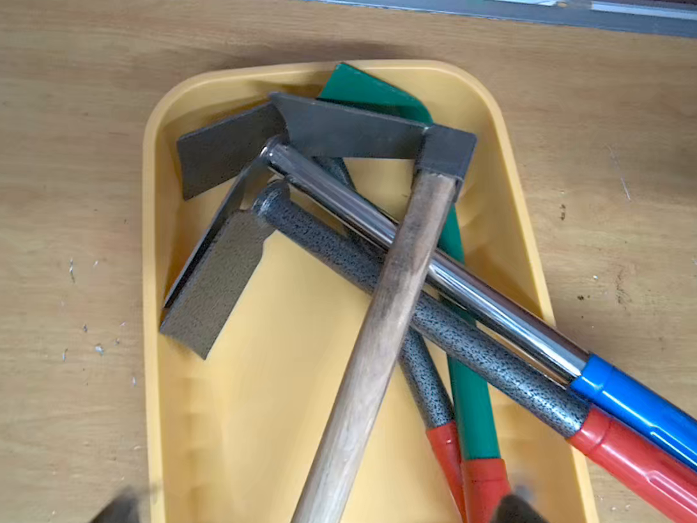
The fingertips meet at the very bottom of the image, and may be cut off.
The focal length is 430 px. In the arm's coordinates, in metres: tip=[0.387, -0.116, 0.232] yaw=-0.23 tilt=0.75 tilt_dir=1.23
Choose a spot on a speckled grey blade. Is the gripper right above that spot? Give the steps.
Speckled grey blade: at (197, 316)
Going straight down, the gripper lands at: (273, 438)
Gap right in the picture ~ -0.053 m
Gap up in the picture ~ 0.074 m
Picture right, in the arm's axes = (cos(yaw), sin(yaw)) = (cos(-0.23), sin(-0.23)) = (0.974, -0.228)
Picture up, in the arm's axes = (-sin(yaw), cos(yaw)) = (0.228, 0.974)
Move = gap right * picture right + gap up * picture up = -0.053 * (0.974, -0.228) + 0.074 * (0.228, 0.974) = (-0.035, 0.084) m
Goal = tip + move = (0.387, -0.116) + (-0.035, 0.084) = (0.352, -0.032) m
Distance to move = sqrt((-0.035)**2 + 0.084**2) = 0.091 m
Lined up (within 0.02 m)? 0.091 >= 0.02, so no
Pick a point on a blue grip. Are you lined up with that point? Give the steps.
Blue grip: at (605, 385)
Going straight down, the gripper lands at: (273, 438)
Gap right in the picture ~ 0.176 m
Gap up in the picture ~ 0.031 m
Picture right, in the arm's axes = (cos(yaw), sin(yaw)) = (cos(-0.23), sin(-0.23)) = (0.974, -0.228)
Picture up, in the arm's axes = (-sin(yaw), cos(yaw)) = (0.228, 0.974)
Move = gap right * picture right + gap up * picture up = 0.176 * (0.974, -0.228) + 0.031 * (0.228, 0.974) = (0.178, -0.010) m
Goal = tip + move = (0.387, -0.116) + (0.178, -0.010) = (0.565, -0.126) m
Distance to move = sqrt(0.178**2 + (-0.010)**2) = 0.178 m
Lined up (within 0.02 m)? 0.178 >= 0.02, so no
